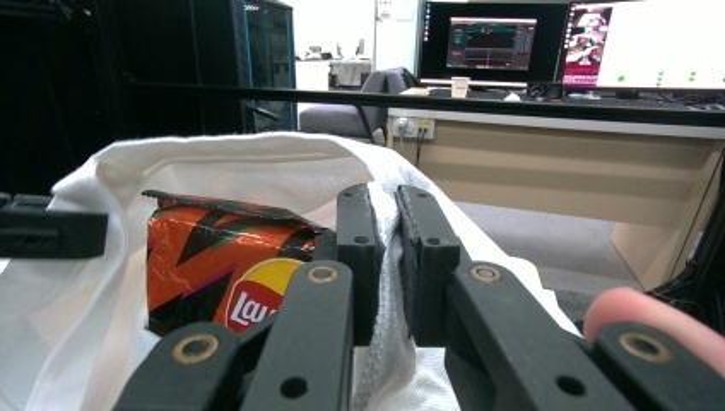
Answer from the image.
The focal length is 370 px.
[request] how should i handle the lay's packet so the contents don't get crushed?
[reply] grip it gently by the edge
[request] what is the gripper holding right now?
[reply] it's pinching the edge of some white fabric between its jaws.
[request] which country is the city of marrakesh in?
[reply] morocco
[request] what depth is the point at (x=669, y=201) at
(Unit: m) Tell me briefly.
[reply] About 1.4 meters.
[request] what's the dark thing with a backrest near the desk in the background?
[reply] an office chair
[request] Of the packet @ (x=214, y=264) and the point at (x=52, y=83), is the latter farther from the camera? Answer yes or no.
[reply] yes
